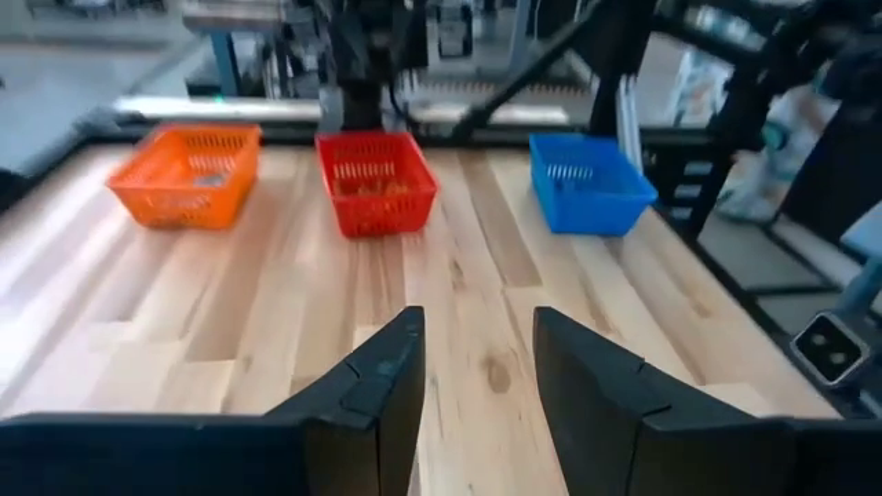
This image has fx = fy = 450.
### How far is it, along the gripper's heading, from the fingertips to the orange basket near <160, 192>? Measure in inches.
12.7 inches

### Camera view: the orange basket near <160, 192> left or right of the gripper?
Left

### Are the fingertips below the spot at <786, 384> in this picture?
No

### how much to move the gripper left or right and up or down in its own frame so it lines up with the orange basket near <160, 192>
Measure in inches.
11.2 inches to the left and 1.4 inches down

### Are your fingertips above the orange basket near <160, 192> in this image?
No

